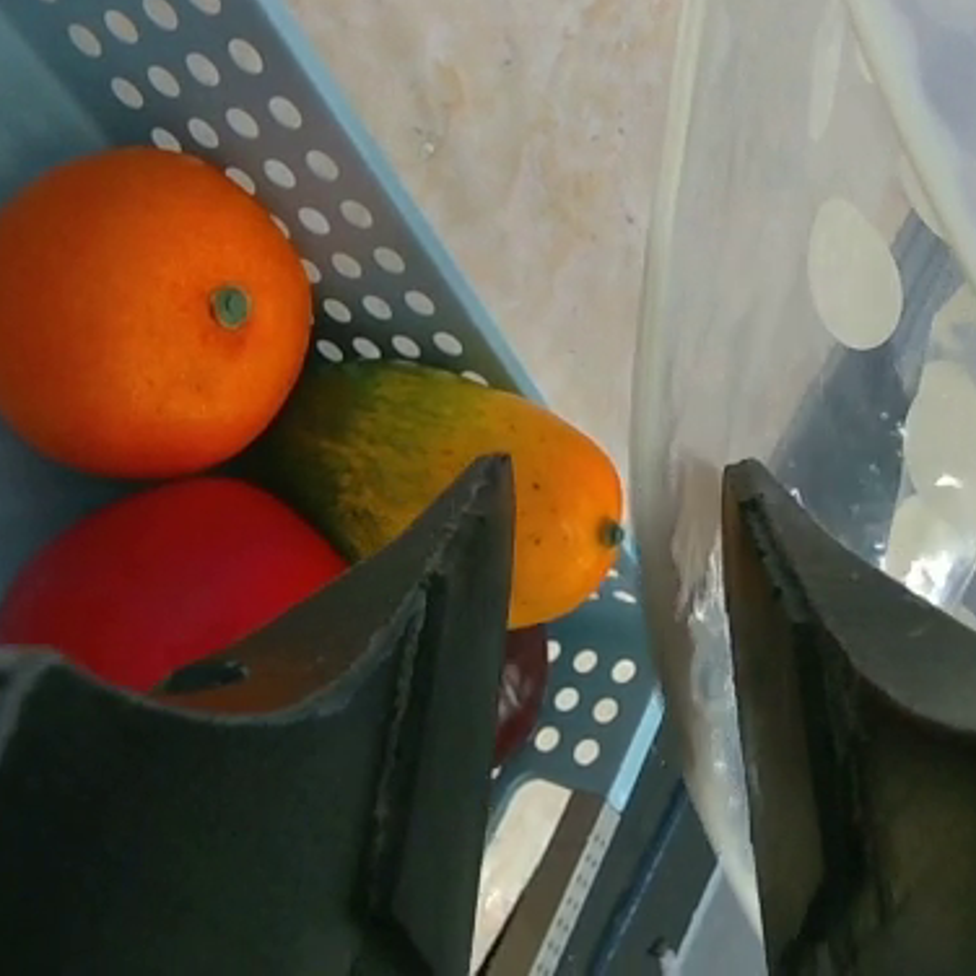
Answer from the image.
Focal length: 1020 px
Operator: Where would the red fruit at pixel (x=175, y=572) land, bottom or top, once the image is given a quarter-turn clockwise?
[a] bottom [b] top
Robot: b
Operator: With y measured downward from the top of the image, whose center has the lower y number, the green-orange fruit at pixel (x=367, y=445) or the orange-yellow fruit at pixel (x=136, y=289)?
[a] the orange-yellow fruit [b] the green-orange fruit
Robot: a
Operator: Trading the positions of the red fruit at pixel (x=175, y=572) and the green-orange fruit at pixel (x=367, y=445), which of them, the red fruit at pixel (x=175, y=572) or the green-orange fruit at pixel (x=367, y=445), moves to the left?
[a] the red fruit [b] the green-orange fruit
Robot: b
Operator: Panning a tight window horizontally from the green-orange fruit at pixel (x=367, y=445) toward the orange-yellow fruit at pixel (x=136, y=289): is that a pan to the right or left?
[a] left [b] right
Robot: a
